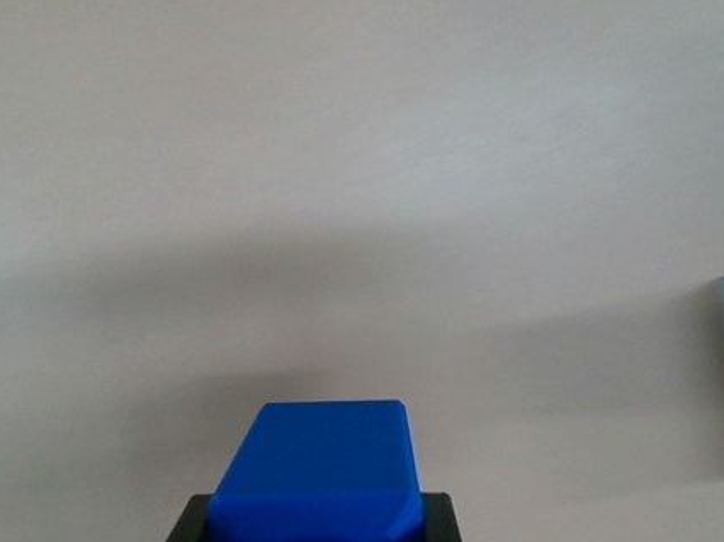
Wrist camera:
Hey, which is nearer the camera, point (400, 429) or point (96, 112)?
Point (400, 429)
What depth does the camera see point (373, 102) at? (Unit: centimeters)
30 cm
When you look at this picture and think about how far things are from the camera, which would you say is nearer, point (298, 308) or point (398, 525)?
Point (398, 525)
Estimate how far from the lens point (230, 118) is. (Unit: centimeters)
30 cm
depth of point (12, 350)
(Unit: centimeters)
32 cm
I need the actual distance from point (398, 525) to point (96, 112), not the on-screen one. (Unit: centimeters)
25 cm
